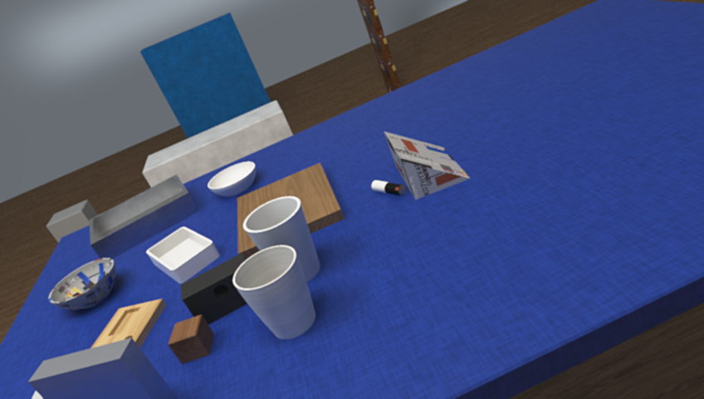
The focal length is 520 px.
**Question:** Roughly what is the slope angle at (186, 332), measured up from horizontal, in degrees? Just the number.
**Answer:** 1

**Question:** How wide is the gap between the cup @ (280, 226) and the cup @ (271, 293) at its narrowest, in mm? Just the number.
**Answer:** 19

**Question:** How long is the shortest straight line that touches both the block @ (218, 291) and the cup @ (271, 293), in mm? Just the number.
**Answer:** 45

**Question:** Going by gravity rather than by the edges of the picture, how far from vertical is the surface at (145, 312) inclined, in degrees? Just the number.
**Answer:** 90

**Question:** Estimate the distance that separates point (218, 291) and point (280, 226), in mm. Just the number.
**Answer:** 110

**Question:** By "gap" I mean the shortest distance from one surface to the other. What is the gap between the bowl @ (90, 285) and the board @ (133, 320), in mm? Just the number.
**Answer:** 53

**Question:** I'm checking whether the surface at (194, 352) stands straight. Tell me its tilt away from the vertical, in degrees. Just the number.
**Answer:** 0

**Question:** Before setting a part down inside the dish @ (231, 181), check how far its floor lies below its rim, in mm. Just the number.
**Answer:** 19

